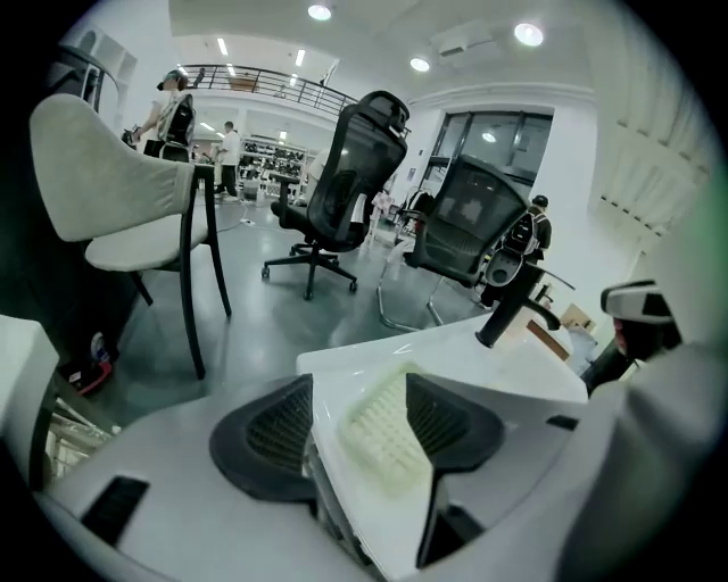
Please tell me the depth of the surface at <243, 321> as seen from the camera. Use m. About 0.710 metres
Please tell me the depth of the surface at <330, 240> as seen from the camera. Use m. About 0.872 metres
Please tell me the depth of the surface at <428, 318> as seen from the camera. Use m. About 1.250 metres
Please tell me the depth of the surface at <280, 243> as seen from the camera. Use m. About 1.581 metres
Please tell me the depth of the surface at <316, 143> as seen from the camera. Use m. About 4.081 metres
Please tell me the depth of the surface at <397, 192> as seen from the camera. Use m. About 5.249 metres
